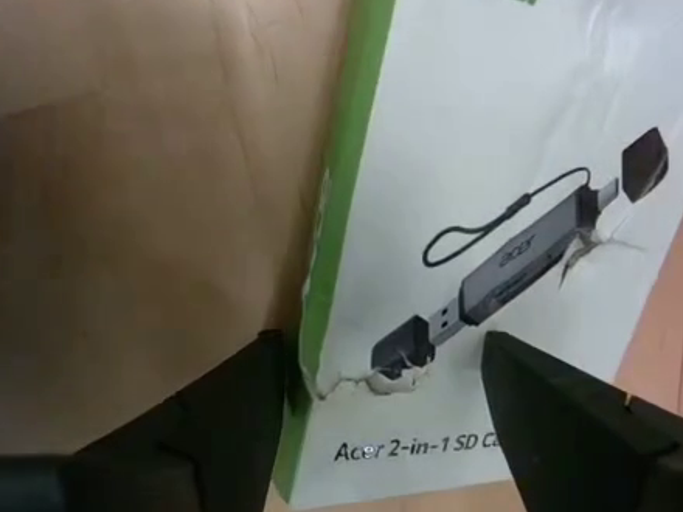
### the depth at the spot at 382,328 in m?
About 0.094 m from the camera.

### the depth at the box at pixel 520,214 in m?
About 0.097 m from the camera.

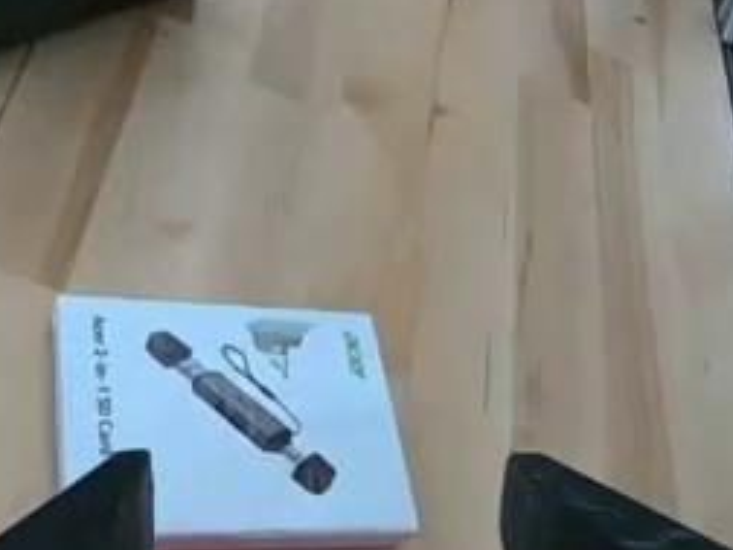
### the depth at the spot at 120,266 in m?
About 0.333 m from the camera.

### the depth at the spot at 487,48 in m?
About 0.504 m from the camera.

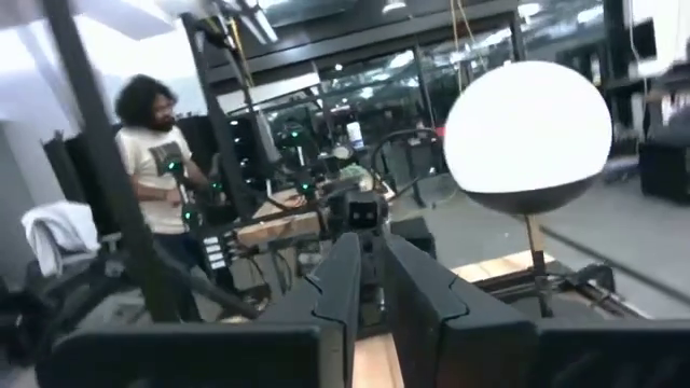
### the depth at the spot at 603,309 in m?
About 0.521 m from the camera.

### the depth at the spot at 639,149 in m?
About 2.887 m from the camera.

